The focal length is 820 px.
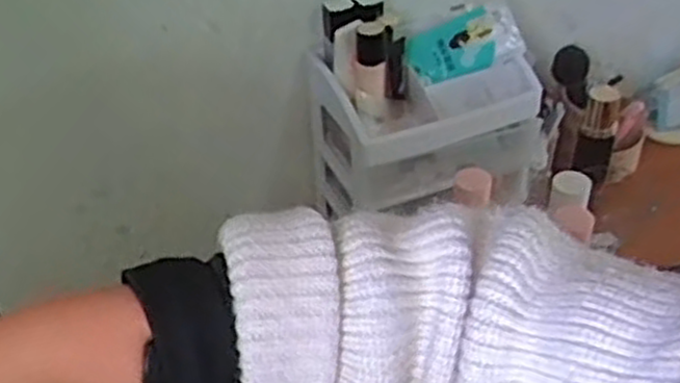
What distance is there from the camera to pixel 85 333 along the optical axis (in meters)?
0.34

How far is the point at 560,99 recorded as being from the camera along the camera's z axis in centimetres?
114.0

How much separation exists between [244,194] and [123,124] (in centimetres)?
19.7

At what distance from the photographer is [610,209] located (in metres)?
1.08

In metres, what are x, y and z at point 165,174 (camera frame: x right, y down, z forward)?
(-0.231, -0.023, 1.073)

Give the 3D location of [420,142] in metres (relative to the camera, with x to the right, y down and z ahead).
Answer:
(0.092, -0.056, 0.957)

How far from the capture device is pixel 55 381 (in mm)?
342

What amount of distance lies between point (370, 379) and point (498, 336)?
0.198 ft

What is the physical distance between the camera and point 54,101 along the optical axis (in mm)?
975

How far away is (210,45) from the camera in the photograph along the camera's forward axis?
99.9 cm

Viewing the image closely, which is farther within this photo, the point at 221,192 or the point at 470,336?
the point at 221,192

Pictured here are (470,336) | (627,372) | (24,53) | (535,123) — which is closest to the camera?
(627,372)

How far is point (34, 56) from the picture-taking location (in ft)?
3.01

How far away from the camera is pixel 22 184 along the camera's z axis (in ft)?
3.41

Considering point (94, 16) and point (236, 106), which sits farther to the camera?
point (236, 106)

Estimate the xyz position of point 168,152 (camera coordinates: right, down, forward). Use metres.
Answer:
(-0.223, -0.051, 1.055)

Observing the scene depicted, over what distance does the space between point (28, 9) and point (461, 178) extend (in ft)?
1.67

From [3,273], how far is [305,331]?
2.820 ft

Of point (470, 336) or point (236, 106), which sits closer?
point (470, 336)

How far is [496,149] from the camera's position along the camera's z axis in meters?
1.02

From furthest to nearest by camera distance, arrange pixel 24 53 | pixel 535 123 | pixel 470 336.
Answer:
pixel 535 123
pixel 24 53
pixel 470 336

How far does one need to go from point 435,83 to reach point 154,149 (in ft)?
1.19

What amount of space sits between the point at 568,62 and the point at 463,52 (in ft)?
0.63
